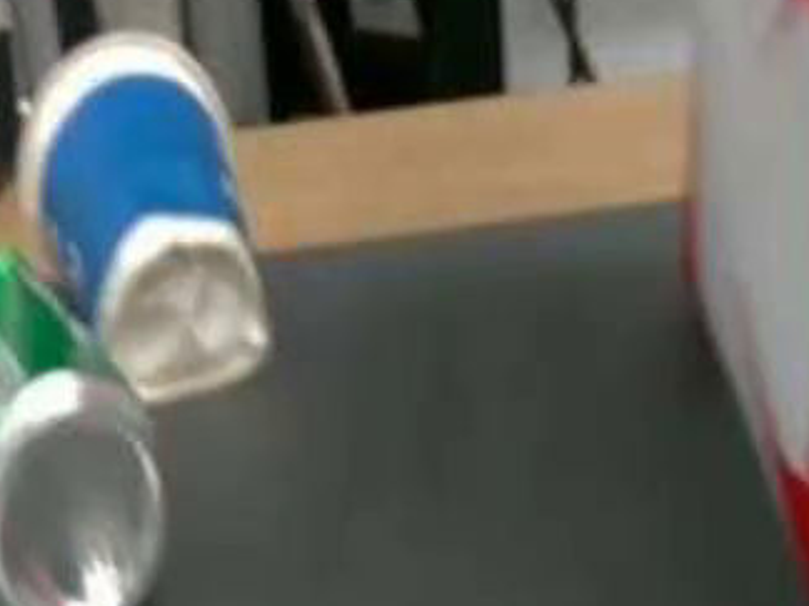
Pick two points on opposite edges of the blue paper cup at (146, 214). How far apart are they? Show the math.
Physical size ~ 8.1 cm
Endpoints: (46, 235), (237, 196)
Apparent size = sqrt((237 - 46)**2 + (235 - 196)**2) = 195 px
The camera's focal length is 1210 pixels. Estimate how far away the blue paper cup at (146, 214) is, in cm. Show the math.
Depth = focal length * physical size / apparent size = 1210 * 8.1 / 195 = 50.3 cm
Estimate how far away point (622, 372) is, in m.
0.428
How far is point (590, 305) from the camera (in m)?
0.483
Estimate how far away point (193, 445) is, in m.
0.429
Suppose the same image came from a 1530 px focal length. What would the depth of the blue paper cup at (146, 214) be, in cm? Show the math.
Depth = focal length * physical size / apparent size = 1530 * 8.1 / 195 = 63.6 cm
